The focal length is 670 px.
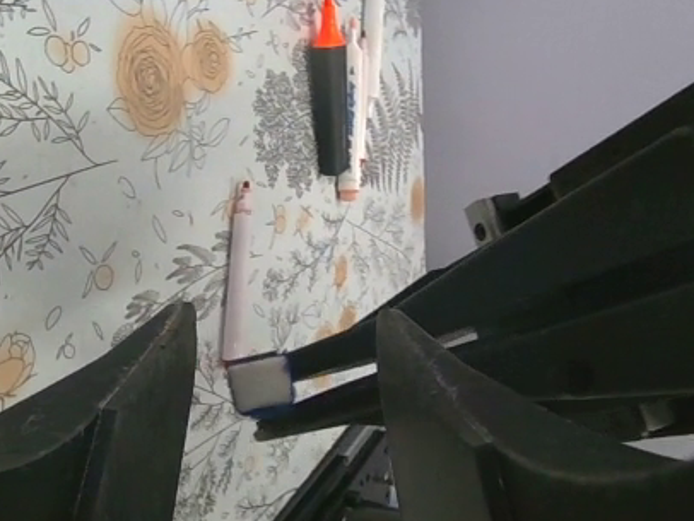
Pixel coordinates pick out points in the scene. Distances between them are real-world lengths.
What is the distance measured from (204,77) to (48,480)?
239 millimetres

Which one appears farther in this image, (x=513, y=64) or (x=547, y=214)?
(x=513, y=64)

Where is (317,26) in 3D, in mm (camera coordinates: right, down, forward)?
(-17, -132, 375)

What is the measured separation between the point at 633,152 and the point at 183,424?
0.384 feet

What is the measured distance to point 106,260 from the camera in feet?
0.751

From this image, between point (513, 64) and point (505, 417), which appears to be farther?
point (513, 64)

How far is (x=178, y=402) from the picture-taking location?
0.129m

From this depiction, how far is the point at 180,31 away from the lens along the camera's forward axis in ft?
0.850

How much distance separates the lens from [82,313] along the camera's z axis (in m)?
0.220

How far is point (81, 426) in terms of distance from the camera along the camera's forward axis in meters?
0.080

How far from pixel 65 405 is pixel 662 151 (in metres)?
0.122

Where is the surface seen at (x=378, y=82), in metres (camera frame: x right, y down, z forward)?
(0.021, -0.119, 0.448)

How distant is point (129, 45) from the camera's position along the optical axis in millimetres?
231

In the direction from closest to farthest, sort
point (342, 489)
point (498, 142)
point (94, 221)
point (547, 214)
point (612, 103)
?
point (547, 214)
point (94, 221)
point (342, 489)
point (612, 103)
point (498, 142)

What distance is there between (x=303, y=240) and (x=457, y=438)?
30.1cm

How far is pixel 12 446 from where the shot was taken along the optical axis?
0.235 ft

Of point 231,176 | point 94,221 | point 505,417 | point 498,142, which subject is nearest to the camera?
point 505,417

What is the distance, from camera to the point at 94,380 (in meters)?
0.098

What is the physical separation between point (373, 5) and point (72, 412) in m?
0.402

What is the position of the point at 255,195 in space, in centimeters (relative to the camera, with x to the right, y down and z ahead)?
(-4.5, -3.2, 32.3)

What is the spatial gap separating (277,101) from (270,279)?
0.298 feet

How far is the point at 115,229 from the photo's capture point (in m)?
0.232

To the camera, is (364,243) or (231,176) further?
(364,243)
